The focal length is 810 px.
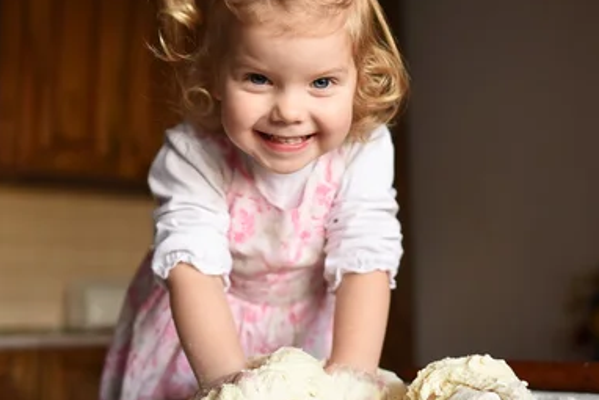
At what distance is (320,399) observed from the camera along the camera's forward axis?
696 millimetres

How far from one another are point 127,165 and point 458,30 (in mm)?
1123

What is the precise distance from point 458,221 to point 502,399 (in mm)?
1873

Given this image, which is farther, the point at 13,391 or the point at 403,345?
the point at 403,345

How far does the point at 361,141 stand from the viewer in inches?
38.0

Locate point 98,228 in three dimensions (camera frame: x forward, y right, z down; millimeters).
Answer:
(2814, -694, 96)

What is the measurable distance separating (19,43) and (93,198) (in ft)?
2.12

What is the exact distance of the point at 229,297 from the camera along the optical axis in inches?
40.9

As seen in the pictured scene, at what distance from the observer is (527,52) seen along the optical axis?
2.28m

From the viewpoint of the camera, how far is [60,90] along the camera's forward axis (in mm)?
2417

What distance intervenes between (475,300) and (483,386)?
1.80 metres

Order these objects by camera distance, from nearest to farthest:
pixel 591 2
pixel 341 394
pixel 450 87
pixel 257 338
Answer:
pixel 341 394
pixel 257 338
pixel 591 2
pixel 450 87

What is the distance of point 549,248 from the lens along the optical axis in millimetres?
2192

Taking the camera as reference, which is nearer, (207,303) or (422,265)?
(207,303)

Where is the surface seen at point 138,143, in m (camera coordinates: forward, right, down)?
(2.58, -0.51, -0.18)

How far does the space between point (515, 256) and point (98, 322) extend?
4.27ft

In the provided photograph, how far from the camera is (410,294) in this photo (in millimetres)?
2584

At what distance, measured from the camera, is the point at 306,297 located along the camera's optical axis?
3.41 feet

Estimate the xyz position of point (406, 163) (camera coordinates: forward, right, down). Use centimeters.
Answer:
(266, 35, -12)

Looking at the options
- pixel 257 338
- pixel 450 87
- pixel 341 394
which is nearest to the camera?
pixel 341 394

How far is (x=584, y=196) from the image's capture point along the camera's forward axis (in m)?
2.11

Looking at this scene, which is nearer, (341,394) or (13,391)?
(341,394)

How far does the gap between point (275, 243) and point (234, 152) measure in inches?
4.7
